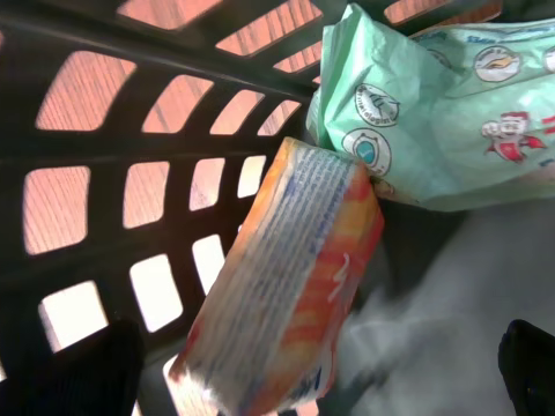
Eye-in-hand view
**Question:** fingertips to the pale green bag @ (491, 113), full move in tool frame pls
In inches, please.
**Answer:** 1.8 right, 2.0 up, 1.0 forward

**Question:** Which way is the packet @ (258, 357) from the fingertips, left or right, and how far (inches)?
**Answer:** 0.5 left

